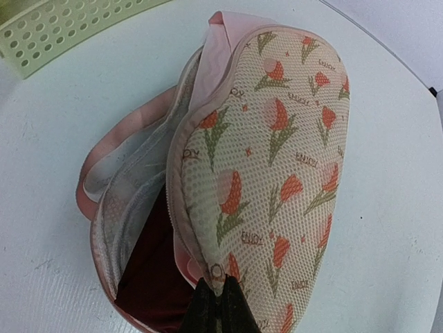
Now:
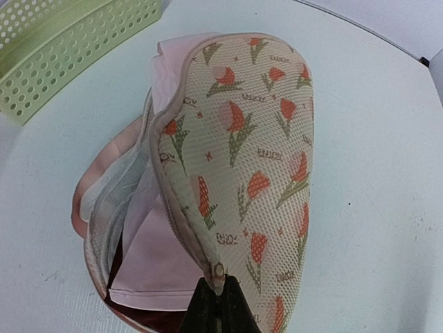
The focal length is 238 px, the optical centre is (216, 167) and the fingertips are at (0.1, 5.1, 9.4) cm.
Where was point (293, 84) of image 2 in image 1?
[335, 94]
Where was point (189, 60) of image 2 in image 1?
[242, 46]
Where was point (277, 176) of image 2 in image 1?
[310, 183]
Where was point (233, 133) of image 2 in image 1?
[275, 131]
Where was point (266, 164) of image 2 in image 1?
[301, 169]
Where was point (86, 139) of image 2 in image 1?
[102, 105]
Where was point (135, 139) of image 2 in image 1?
[164, 112]
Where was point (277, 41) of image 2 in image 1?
[327, 46]
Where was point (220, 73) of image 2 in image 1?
[270, 66]
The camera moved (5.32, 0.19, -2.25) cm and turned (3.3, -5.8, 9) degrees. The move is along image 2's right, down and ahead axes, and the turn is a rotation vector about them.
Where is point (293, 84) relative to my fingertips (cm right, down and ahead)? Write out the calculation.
Match in image 1: (335, 94)
Lens distortion: too large to triangulate
Depth ≈ 22.4 cm
Right of the camera ≈ 7.7 cm
Down from the camera ≈ -8.3 cm
From the fingertips = (right, down, depth) − fingertips = (7.7, -8.3, 22.4) − (0.1, 5.1, 9.4) = (7.6, -13.4, 13.0) cm
Would the fingertips close on that exact spot? no
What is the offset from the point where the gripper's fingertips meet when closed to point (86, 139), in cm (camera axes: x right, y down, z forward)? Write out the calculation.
Match in image 1: (102, 105)
Lens distortion: too large to triangulate
Depth ≈ 24.3 cm
Right of the camera ≈ -14.8 cm
Down from the camera ≈ -3.2 cm
From the fingertips = (right, down, depth) − fingertips = (-14.8, -3.2, 24.3) − (0.1, 5.1, 9.4) = (-14.9, -8.3, 14.9) cm
Would the fingertips close on that exact spot? no
